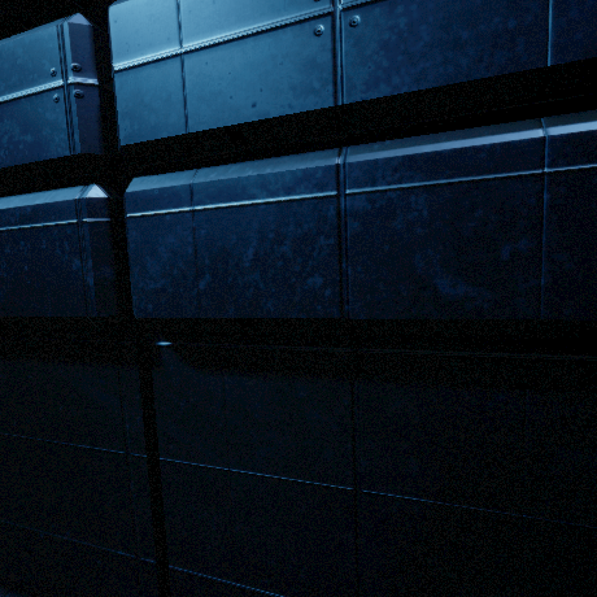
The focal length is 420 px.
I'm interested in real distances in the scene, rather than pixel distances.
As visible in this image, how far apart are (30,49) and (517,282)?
2769 mm

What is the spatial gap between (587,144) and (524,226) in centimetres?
33

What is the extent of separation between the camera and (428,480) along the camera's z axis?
2.09 metres

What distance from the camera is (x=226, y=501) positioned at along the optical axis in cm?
244

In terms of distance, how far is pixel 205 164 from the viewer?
88.6 inches

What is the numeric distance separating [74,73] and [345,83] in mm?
1504

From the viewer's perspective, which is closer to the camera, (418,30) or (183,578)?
(418,30)

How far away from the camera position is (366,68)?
177cm

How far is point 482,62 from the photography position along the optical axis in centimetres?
165

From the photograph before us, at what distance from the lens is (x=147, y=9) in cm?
202

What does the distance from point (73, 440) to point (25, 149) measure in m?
1.93

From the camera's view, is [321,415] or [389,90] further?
[321,415]

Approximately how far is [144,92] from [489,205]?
1712 millimetres

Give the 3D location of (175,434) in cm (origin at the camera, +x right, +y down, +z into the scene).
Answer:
(-77, 85, 250)

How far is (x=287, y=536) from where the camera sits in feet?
7.71

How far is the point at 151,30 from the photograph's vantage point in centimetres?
203

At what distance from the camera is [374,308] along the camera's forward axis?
6.10 feet

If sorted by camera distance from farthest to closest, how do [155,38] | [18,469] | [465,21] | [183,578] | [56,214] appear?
1. [18,469]
2. [183,578]
3. [56,214]
4. [155,38]
5. [465,21]

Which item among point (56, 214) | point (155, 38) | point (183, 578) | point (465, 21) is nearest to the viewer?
point (465, 21)

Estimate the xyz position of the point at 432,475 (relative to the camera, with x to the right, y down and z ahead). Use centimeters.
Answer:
(65, 87, 208)

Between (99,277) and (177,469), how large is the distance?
1.28m

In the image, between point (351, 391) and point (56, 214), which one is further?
point (56, 214)

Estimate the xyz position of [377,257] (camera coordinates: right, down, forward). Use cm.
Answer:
(33, -17, 184)
